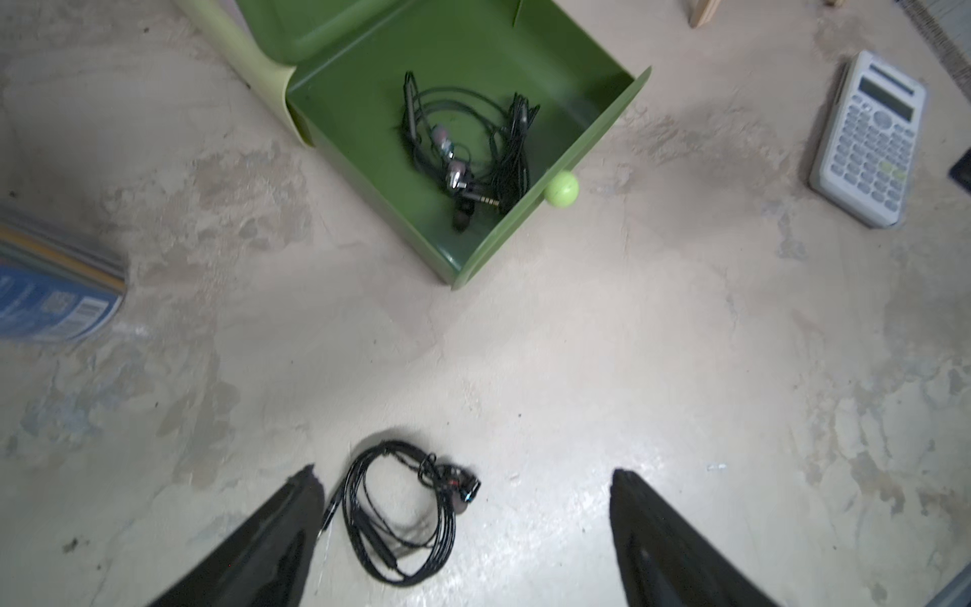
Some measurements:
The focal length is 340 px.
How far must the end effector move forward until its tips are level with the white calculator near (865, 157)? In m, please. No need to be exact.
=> Around 0.26 meters to go.
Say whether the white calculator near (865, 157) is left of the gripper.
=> No.
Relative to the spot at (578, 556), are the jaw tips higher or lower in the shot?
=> The jaw tips are higher in the shot.
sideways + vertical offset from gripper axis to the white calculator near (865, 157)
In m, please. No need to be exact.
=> Shift 0.36 meters right and 0.05 meters up.
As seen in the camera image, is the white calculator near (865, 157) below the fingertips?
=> No.
